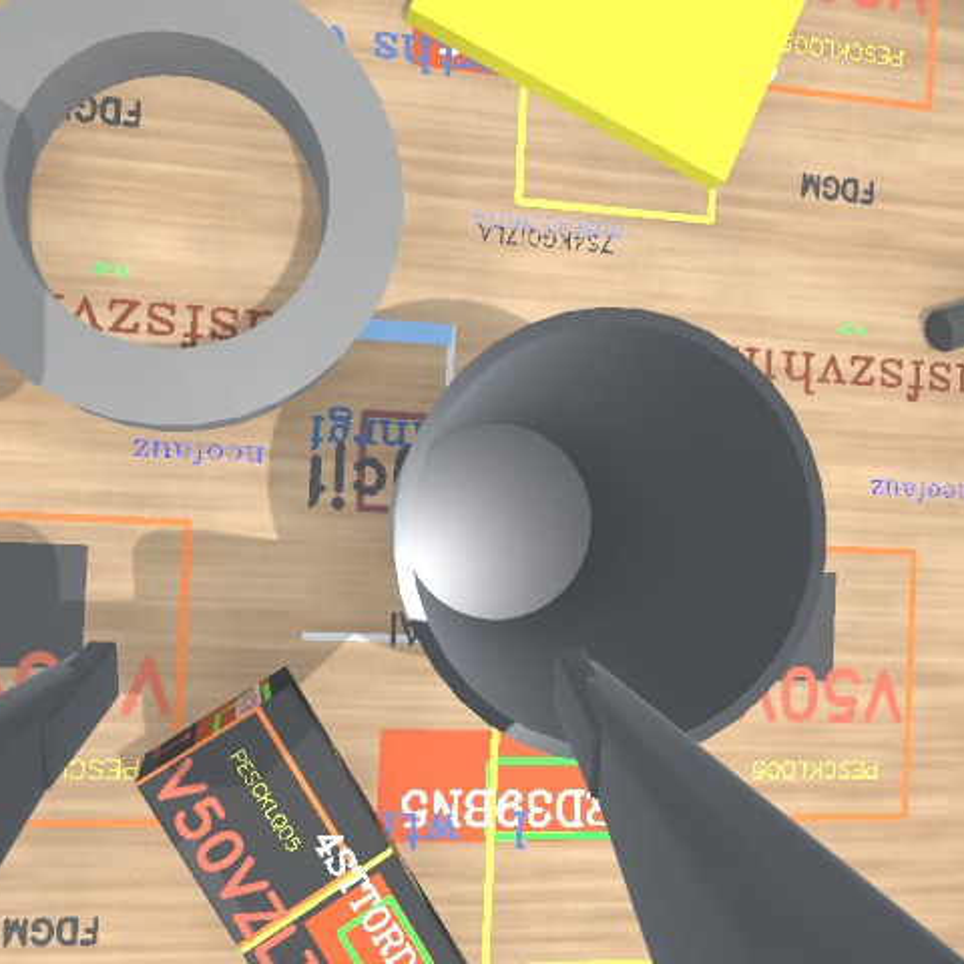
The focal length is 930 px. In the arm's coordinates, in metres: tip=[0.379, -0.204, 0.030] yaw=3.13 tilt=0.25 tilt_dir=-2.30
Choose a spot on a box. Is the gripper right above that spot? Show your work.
Box: pixel (288, 838)
Spot straight below the gripper: (301, 609)
Offset right in the picture ≈ -0.004 m
Offset up in the picture ≈ -0.051 m
Picture right, in the arm's axes = (cos(yaw), sin(yaw)) = (cos(3.13), sin(3.13)) = (-1.000, 0.012)
Picture up, in the arm's axes = (-sin(yaw), cos(yaw)) = (-0.012, -1.000)
Move = offset right · picture right + offset up · picture up = -0.004 · (-1.000, 0.012) + (-0.051) · (-0.012, -1.000) = (0.005, 0.051) m
Target = tip + move = (0.379, -0.204) + (0.005, 0.051) = (0.384, -0.153) m
Length of the move = √(0.005² + 0.051²) = 0.051 m
Lined up (within 0.02 m)? 0.051 ≥ 0.02, so no
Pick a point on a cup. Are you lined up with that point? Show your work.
Cup: pixel (609, 523)
Spot straight below the gripper: (301, 609)
Offset right in the picture ≈ 0.081 m
Offset up in the picture ≈ 0.024 m
Picture right, in the arm's axes = (cos(yaw), sin(yaw)) = (cos(3.13), sin(3.13)) = (-1.000, 0.012)
Picture up, in the arm's axes = (-sin(yaw), cos(yaw)) = (-0.012, -1.000)
Move = offset right · picture right + offset up · picture up = 0.081 · (-1.000, 0.012) + 0.024 · (-0.012, -1.000) = (-0.081, -0.023) m
Target = tip + move = (0.379, -0.204) + (-0.081, -0.023) = (0.298, -0.227) m
Length of the move = √((-0.081)² + (-0.023)²) = 0.084 m
Lined up (within 0.02 m)? 0.084 ≥ 0.02, so no
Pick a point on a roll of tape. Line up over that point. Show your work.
Roll of tape: pixel (101, 53)
Spot straight below the gripper: (301, 609)
Offset right in the picture ≈ -0.052 m
Offset up in the picture ≈ 0.136 m
Picture right, in the arm's axes = (cos(yaw), sin(yaw)) = (cos(3.13), sin(3.13)) = (-1.000, 0.012)
Picture up, in the arm's axes = (-sin(yaw), cos(yaw)) = (-0.012, -1.000)
Move = offset right · picture right + offset up · picture up = -0.052 · (-1.000, 0.012) + 0.136 · (-0.012, -1.000) = (0.050, -0.137) m
Target = tip + move = (0.379, -0.204) + (0.050, -0.137) = (0.429, -0.341) m
Length of the move = √(0.050² + (-0.137)²) = 0.146 m
Lined up before the move (within 0.02 m)? 0.146 ≥ 0.02, so no
